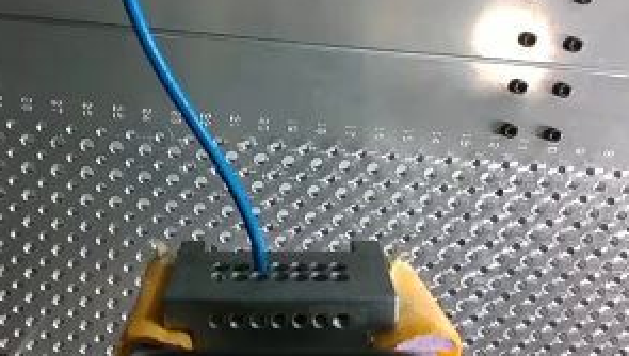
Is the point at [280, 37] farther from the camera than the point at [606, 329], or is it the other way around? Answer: the point at [606, 329]
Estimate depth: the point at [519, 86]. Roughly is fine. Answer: 44 centimetres
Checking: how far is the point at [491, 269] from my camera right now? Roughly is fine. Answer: 48 centimetres
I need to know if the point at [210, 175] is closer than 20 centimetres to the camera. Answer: no
